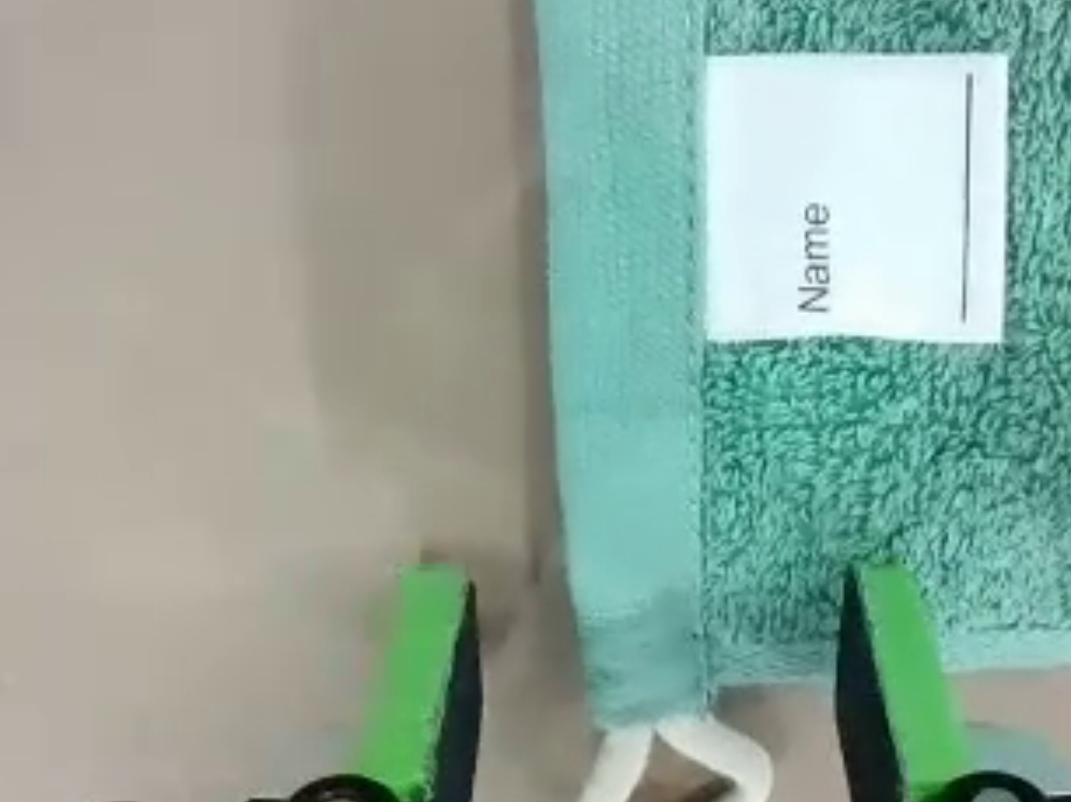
Query: Would a 50mm gap between the fingers be wide enough for the white tag? True or false?
Result: True
Query: Horizontal centring check: should the white tag move left or right, with the camera held still?
Result: Left
